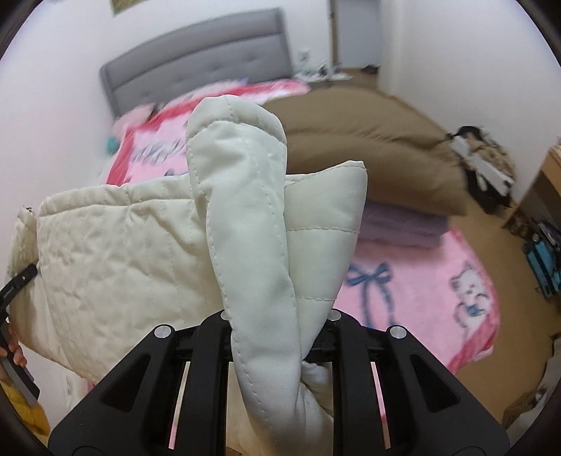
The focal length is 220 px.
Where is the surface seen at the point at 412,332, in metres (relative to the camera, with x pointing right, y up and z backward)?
(0.282, -0.233, -0.352)

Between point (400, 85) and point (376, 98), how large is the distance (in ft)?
8.232

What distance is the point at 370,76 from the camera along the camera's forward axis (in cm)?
283.1

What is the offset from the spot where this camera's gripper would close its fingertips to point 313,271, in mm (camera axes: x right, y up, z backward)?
(12, 18, 47)

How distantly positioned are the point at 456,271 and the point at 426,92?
2305 mm

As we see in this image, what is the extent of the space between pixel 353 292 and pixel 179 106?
1.405 m

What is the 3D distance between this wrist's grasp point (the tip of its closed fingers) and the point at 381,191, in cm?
31.7

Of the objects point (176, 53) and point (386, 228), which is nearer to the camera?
point (386, 228)

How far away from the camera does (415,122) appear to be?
351mm

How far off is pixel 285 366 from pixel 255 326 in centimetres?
1.9

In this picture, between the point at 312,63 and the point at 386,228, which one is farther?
the point at 312,63

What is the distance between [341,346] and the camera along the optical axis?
64mm

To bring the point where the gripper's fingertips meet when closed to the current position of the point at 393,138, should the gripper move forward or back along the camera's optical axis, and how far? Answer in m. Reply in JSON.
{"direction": "forward", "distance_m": 0.201}

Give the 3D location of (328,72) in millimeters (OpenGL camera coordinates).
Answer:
(400, 1237, -1420)

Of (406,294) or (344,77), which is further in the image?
(344,77)

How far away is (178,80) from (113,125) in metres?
0.644

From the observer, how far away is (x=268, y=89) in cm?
123.5

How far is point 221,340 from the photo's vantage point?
67 millimetres

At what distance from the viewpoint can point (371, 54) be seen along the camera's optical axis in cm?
278.4

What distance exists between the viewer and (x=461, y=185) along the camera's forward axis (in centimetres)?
32.3

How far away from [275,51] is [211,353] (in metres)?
1.908

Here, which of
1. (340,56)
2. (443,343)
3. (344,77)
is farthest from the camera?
(340,56)

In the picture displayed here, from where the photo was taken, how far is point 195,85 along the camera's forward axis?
1.323m

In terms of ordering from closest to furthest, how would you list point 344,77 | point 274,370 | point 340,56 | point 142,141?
point 274,370 < point 142,141 < point 344,77 < point 340,56

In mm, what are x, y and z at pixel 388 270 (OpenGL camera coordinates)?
(252, -109, -447)

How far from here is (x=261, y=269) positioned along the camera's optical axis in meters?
0.076

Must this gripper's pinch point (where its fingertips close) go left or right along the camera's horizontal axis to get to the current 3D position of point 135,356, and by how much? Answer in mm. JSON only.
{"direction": "left", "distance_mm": 51}
